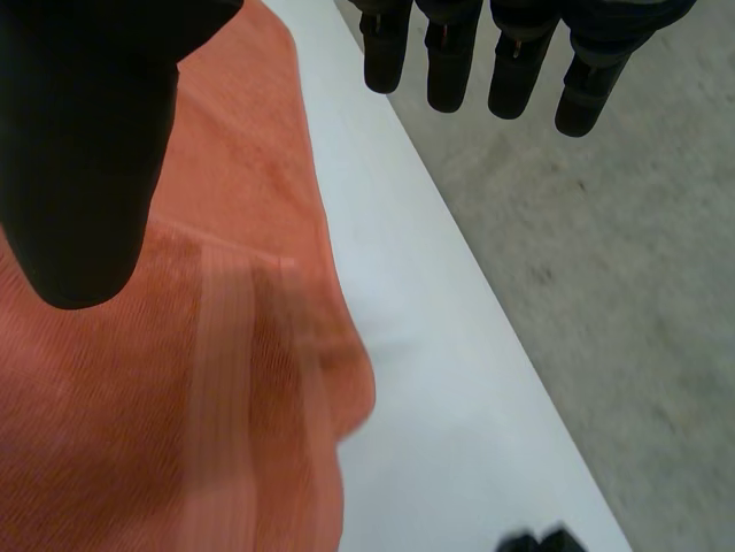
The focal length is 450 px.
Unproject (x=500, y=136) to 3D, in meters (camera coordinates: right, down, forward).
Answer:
(0.189, -0.188, 0.624)

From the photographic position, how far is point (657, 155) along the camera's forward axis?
1.674ft

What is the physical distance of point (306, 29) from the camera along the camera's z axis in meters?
0.649

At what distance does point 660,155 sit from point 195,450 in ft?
1.812

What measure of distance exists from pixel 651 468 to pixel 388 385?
37.7 centimetres

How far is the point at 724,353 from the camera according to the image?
1.568ft

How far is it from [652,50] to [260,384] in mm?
557

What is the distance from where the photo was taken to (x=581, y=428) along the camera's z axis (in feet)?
1.864

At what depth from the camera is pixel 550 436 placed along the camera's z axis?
531mm

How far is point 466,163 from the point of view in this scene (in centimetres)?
65.6

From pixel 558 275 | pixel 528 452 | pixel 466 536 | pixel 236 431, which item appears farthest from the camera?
pixel 558 275

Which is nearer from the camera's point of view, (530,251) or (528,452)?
(528,452)

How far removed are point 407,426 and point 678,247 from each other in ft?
1.239

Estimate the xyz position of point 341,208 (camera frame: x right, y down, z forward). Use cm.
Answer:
(-2.3, -6.6, 47.0)

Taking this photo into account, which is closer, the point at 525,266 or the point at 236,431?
the point at 236,431

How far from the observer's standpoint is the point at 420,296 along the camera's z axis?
48.4 cm

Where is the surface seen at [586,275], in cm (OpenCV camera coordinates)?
(27.7, 0.4, 56.1)

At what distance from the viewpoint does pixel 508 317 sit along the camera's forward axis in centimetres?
62.3

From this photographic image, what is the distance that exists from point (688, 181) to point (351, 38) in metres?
0.550

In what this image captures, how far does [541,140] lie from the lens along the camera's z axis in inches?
23.22

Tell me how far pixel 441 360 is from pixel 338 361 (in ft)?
0.460

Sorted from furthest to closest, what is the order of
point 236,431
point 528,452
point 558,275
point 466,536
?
point 558,275
point 528,452
point 466,536
point 236,431

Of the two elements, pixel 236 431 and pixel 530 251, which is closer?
pixel 236 431
